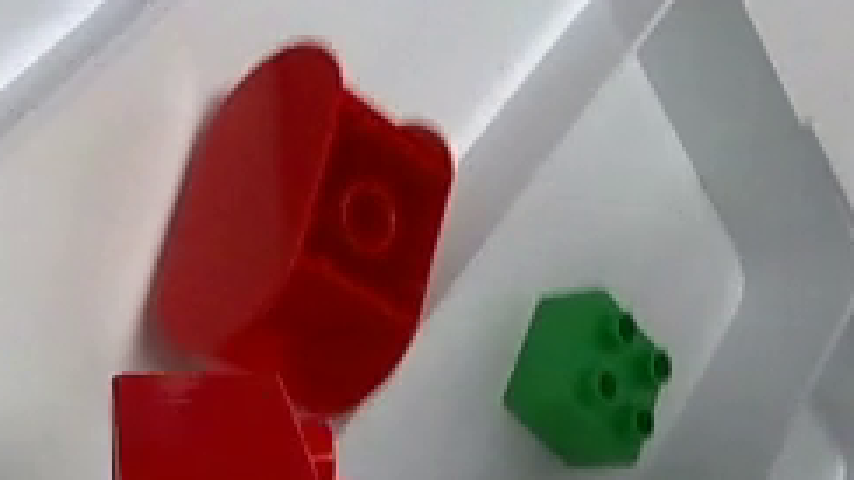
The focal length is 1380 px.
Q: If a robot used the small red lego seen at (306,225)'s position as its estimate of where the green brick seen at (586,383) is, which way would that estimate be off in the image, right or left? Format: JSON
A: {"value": "left"}
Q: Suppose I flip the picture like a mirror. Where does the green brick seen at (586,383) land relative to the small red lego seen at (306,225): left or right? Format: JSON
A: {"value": "left"}
